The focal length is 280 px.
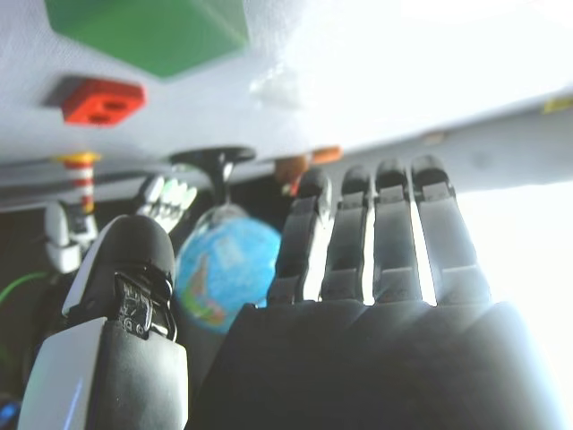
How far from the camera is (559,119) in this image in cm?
40.7

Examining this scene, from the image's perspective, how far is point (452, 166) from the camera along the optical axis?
51.8cm
